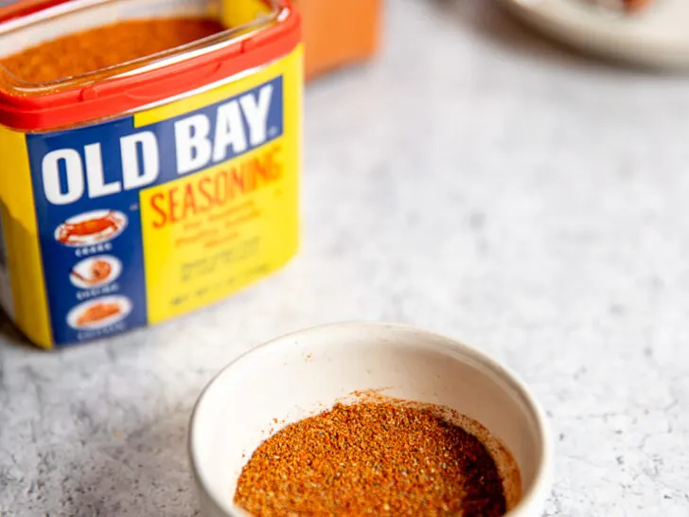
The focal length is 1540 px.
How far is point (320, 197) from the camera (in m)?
0.542
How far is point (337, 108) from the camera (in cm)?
59.3
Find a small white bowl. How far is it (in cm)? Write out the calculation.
Location: (348, 371)
Opposite edges: (195, 408), (533, 397)
Size in pixels = sqrt((533 - 195)^2 + (408 - 397)^2) = 338 px
Actual size: about 9.0 cm
Distance = focal length * actual size / size in pixels = 1540 * 9.0 / 338 = 41.0 cm
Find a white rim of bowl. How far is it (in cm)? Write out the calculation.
Location: (457, 347)
Opposite edges: (196, 401), (545, 418)
Size in pixels = sqrt((545 - 196)^2 + (418 - 401)^2) = 349 px
Actual size: about 8.7 cm
Distance = focal length * actual size / size in pixels = 1540 * 8.7 / 349 = 38.4 cm
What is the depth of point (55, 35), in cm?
45.6
